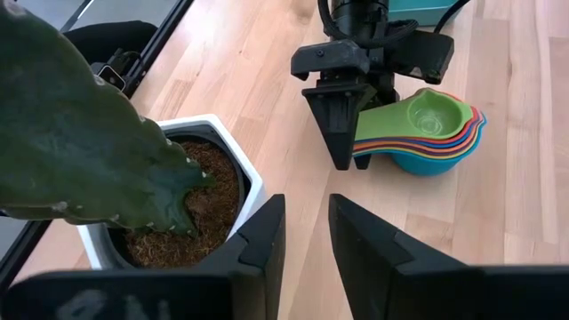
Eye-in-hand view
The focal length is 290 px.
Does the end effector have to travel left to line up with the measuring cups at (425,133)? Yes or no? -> No.
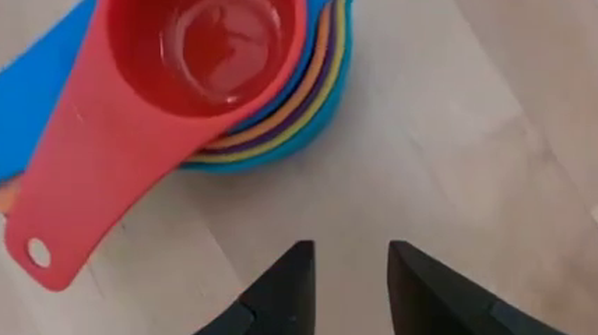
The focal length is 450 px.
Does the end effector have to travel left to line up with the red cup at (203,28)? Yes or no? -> Yes.
